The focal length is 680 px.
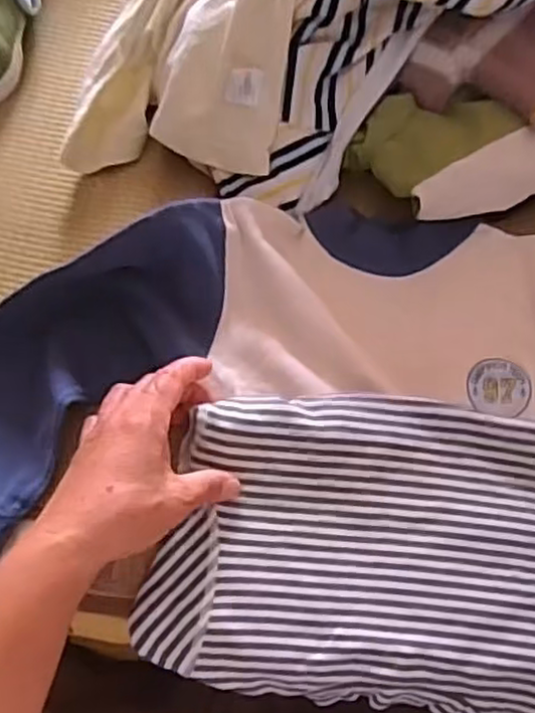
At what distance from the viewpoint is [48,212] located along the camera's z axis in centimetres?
56.5

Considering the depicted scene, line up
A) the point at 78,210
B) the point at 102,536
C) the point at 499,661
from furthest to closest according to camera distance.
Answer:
1. the point at 78,210
2. the point at 499,661
3. the point at 102,536

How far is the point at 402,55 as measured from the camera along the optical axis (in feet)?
1.728

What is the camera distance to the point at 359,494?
0.456 metres

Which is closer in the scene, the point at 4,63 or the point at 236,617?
the point at 236,617

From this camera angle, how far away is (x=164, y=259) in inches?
19.35

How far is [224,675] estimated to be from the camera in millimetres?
414

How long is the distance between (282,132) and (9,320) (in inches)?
9.32

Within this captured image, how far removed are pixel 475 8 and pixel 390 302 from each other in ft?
0.672

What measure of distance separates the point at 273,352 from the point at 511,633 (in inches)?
10.15

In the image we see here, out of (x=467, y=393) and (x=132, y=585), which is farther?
(x=467, y=393)

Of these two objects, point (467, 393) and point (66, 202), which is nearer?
point (467, 393)

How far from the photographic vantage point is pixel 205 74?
537mm

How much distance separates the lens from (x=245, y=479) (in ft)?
1.483

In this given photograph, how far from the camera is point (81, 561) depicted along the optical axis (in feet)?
1.188

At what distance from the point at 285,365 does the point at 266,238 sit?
0.099 m

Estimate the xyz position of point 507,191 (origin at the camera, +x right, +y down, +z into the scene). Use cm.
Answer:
(18.5, -12.4, 53.2)

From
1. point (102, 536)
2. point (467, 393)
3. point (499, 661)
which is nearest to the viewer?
point (102, 536)

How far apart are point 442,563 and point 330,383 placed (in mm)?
152

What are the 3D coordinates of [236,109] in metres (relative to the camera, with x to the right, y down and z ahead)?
(-0.019, -0.176, 0.541)

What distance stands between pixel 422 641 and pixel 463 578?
51mm

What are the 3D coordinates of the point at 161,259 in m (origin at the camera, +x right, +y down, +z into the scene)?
(-0.070, -0.062, 0.491)

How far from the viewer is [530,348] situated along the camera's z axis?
49.8cm
